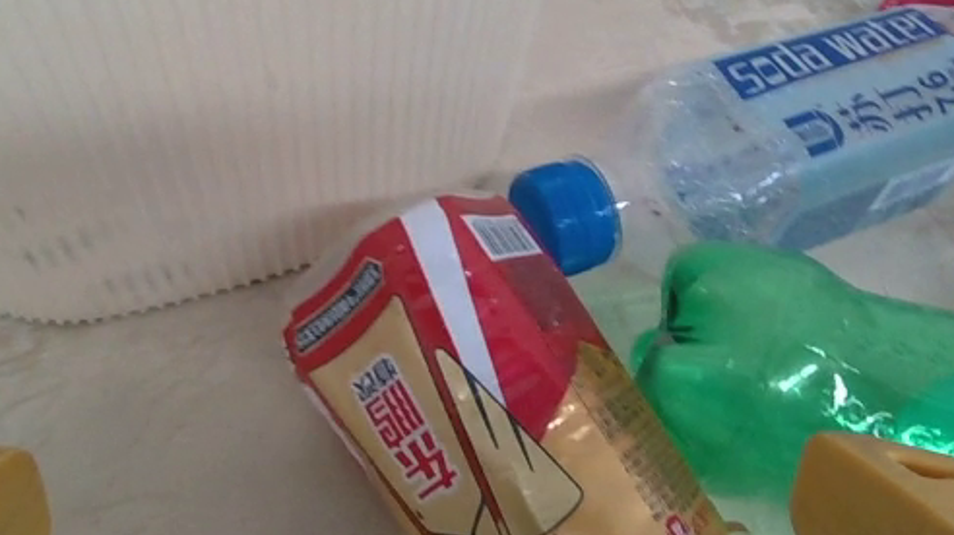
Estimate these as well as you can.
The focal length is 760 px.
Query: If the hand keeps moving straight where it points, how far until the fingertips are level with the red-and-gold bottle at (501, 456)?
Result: 37 millimeters or so.
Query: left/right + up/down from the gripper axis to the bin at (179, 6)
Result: 46 millimeters left and 41 millimeters up.
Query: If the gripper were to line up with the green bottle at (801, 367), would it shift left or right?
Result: Right for the green bottle at (801, 367).
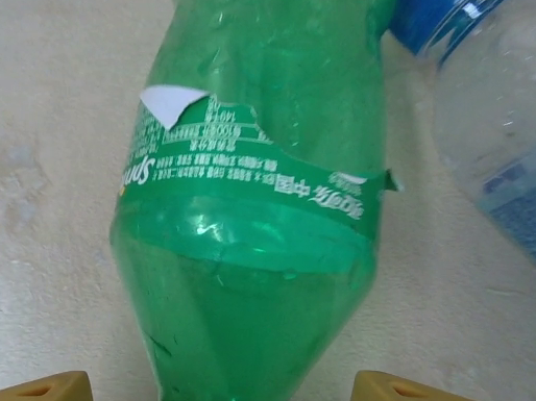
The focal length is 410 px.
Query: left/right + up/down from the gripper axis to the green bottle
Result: 4 millimeters right and 38 millimeters up.
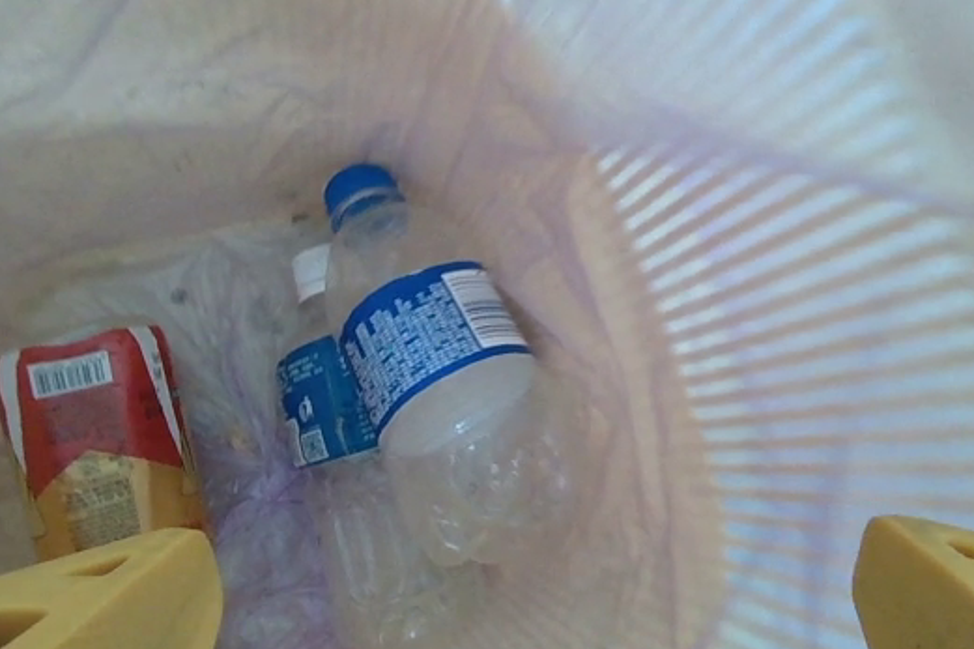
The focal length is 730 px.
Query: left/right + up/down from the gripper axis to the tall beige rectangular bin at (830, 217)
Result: 49 millimeters right and 30 millimeters up.
